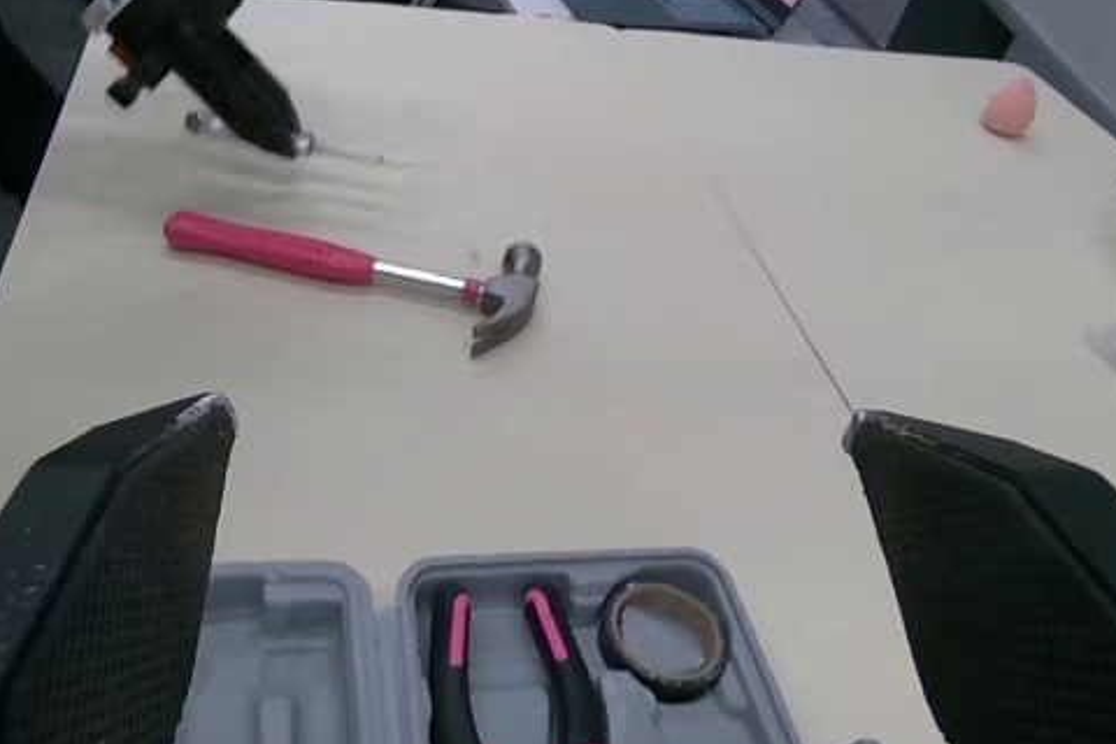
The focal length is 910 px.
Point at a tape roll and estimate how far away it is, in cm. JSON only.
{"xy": [659, 598], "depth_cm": 31.6}
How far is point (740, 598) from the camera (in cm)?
31.3
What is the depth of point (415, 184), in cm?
51.0
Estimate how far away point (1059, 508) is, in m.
0.071
